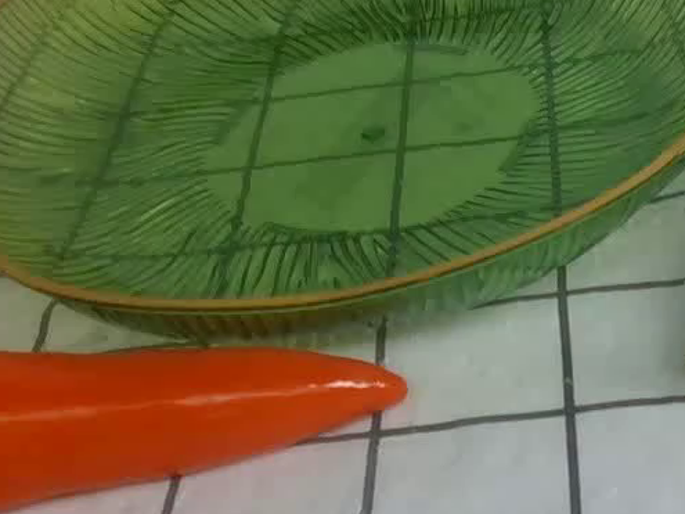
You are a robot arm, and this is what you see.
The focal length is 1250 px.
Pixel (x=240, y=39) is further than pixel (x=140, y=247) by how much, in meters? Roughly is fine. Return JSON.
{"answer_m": 0.09}
